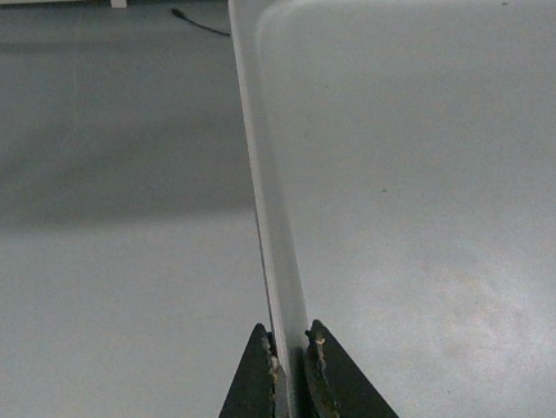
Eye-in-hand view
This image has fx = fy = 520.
Along the viewing direction, how far away is the spot at pixel column 281, row 142?
A. 26.3 centimeters B. 13.3 centimeters
B
what depth is the spot at pixel column 349, row 251 at
A. 63.5 centimeters B. 11.7 centimeters C. 36.2 centimeters D. 20.6 centimeters
B
Depth-wise, which is further back, the spot at pixel column 358, row 354 or the spot at pixel column 408, row 90?
A. the spot at pixel column 358, row 354 B. the spot at pixel column 408, row 90
B
What distance is the spot at pixel column 527, row 399 from the camera at?
A. 15.4 centimeters B. 10.8 centimeters
B
What is the depth value of the spot at pixel column 519, row 256?
A. 7.0 centimeters B. 12.7 centimeters C. 23.1 centimeters D. 3.8 centimeters
B
Could you estimate how far the spot at pixel column 352, row 148 is from the camera?
A. 13.4 centimeters B. 7.9 centimeters C. 2.8 centimeters D. 4.7 centimeters
A
Estimate the real-world distance between the spot at pixel column 408, row 90 and the spot at pixel column 519, row 256.
A. 5.5 centimeters B. 11.0 centimeters
A
what's the real distance the spot at pixel column 349, row 251 to the spot at pixel column 527, row 399
A. 4.7 centimeters B. 10.0 centimeters C. 2.2 centimeters
A
